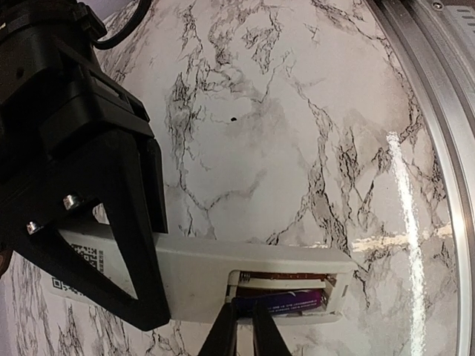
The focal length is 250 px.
### Shove the purple-labelled battery seen at (x=286, y=300) toward the remote control seen at (x=211, y=263): does it go right or left in this picture?
(1) right
(2) left
(2)

### If this photo were flipped top-to-bottom, which side of the purple-labelled battery seen at (x=286, y=300) would the remote control seen at (x=211, y=263) be on: right or left?
(1) right
(2) left
(2)

